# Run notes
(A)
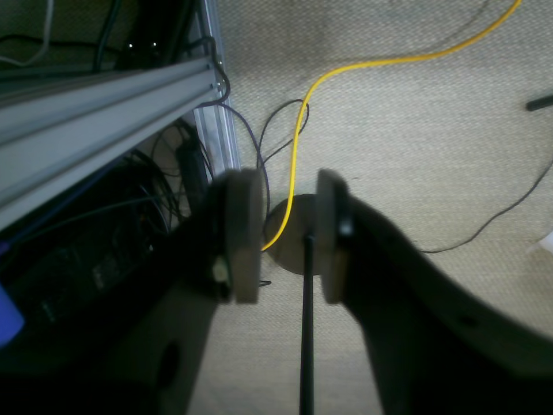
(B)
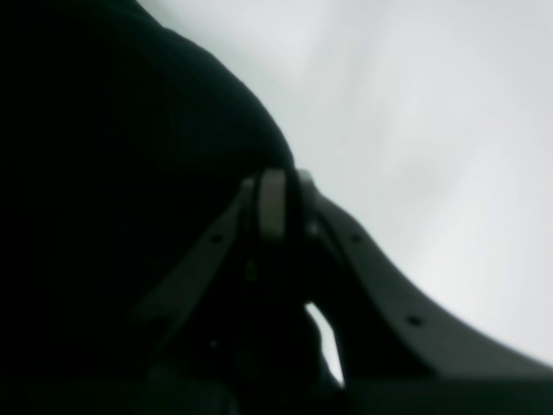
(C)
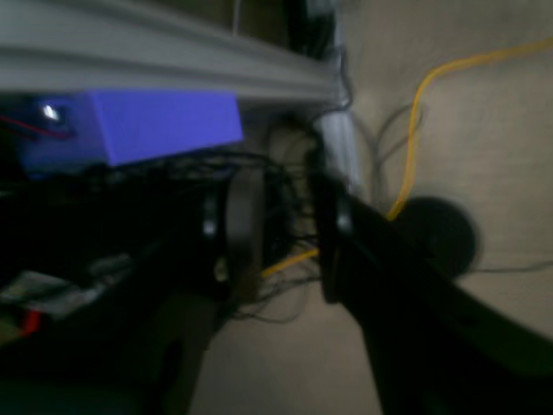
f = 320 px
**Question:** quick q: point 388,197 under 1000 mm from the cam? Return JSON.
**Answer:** {"estimate": true}

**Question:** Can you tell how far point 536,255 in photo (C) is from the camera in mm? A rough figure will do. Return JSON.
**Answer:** {"estimate_mm": 648}

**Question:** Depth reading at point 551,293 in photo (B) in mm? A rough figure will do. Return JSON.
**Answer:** {"estimate_mm": 246}

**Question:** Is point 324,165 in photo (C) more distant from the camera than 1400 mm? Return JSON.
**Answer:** {"estimate": false}

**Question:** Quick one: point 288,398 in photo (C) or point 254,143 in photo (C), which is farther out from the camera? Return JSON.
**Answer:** {"estimate": "point 288,398 in photo (C)"}

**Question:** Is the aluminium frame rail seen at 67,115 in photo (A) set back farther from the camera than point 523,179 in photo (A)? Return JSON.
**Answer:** {"estimate": false}

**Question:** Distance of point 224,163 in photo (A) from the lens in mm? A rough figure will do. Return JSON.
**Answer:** {"estimate_mm": 656}

